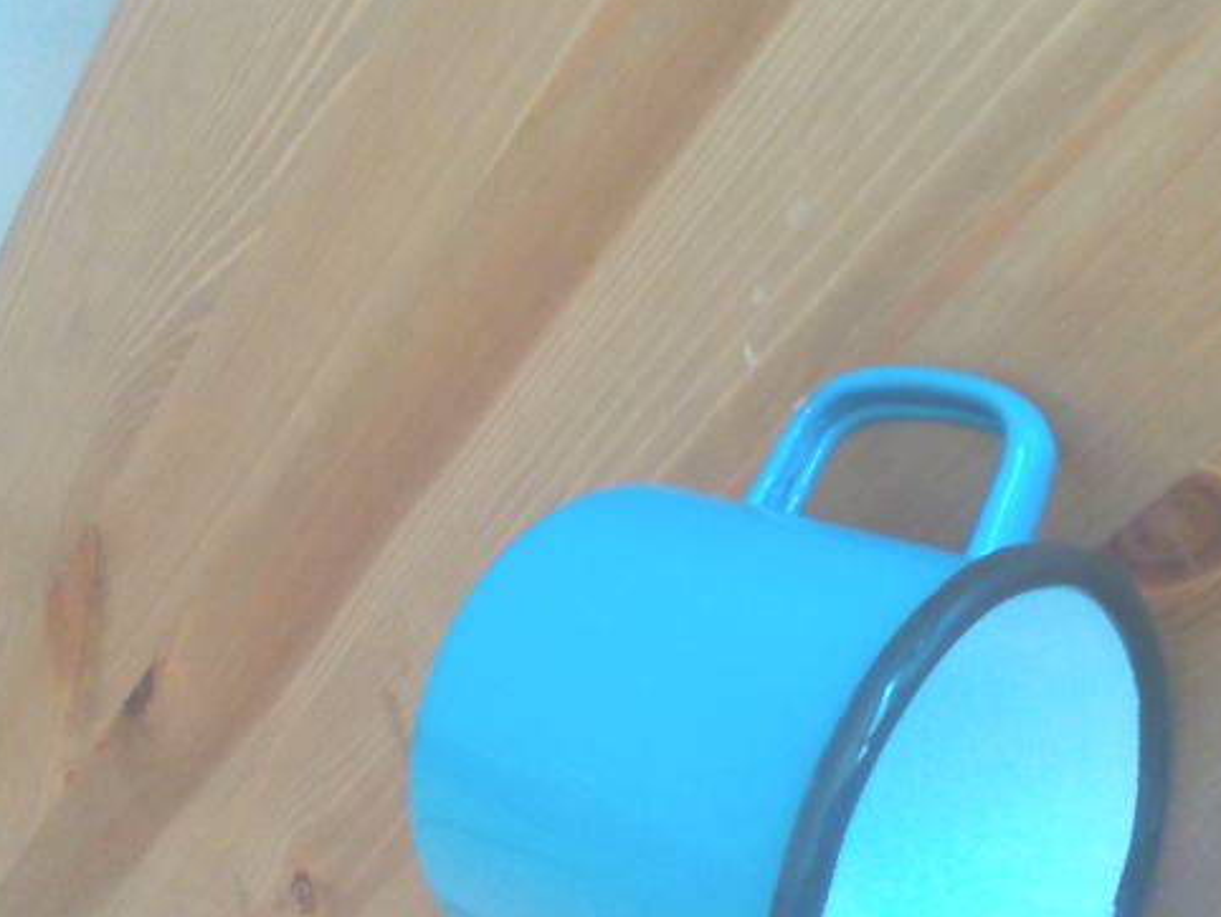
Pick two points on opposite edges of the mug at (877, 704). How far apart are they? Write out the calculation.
Actual size: about 11.1 cm
Endpoints: (421, 704), (1166, 704)
Size in pixels = 1166 - 421 = 745 px
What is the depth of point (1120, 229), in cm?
23.9
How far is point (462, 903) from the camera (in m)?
0.226
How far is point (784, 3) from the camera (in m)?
0.276
